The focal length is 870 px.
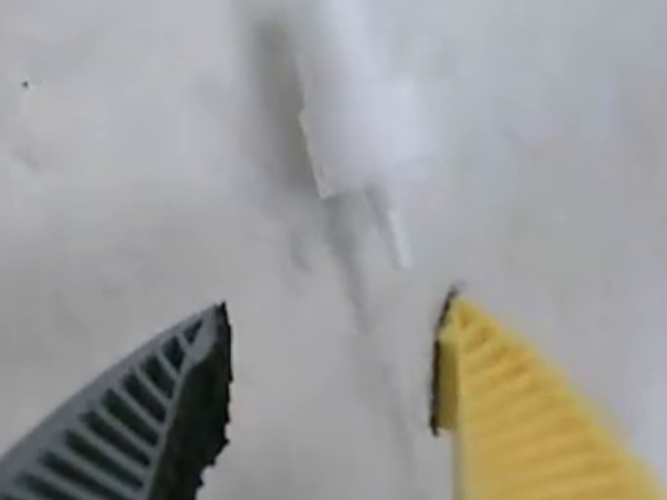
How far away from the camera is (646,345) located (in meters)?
0.205

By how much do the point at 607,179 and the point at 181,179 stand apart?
9.8 cm

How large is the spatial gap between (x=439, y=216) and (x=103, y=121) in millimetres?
78

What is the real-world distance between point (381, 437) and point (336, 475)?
0.013 metres

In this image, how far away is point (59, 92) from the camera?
187 millimetres

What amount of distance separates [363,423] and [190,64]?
8.9 centimetres

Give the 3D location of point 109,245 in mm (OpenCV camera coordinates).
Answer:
(-49, -1, 190)

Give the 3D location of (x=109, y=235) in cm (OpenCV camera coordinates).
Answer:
(-4.9, -0.3, 19.0)

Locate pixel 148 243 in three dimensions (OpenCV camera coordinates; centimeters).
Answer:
(-4.1, -0.1, 19.1)

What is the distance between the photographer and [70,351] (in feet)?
0.615

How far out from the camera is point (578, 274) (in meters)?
0.205

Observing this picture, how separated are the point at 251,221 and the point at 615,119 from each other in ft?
0.290

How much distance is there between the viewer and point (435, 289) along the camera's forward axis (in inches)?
7.90

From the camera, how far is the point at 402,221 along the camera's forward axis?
0.652 feet

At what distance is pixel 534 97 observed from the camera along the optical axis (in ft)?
0.667

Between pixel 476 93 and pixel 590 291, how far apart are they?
52 mm

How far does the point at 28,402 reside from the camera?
18.5 centimetres

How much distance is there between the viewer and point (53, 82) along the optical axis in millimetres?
187
